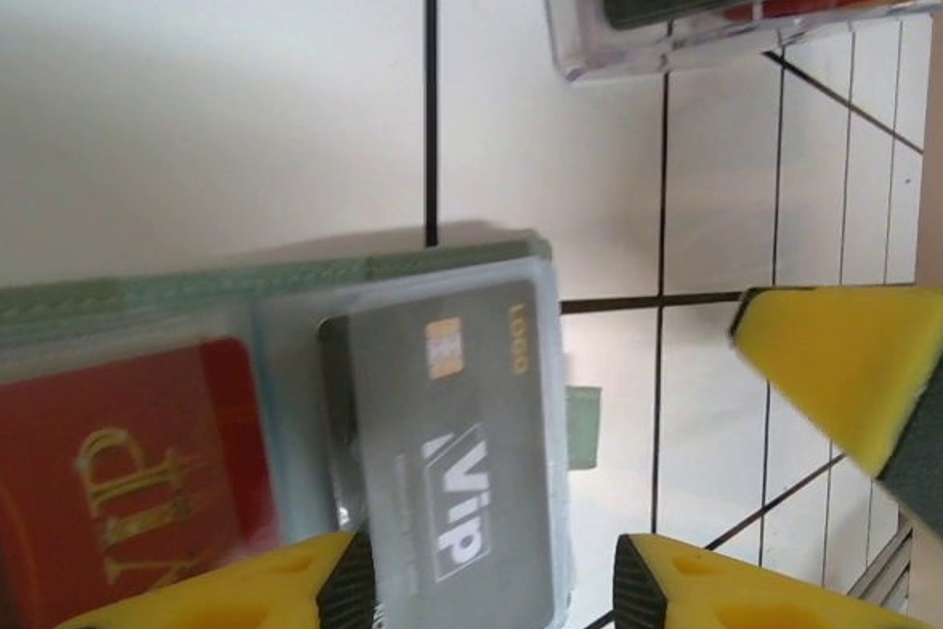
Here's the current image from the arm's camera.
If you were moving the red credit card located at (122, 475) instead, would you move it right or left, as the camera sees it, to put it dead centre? right
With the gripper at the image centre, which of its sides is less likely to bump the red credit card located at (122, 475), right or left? right
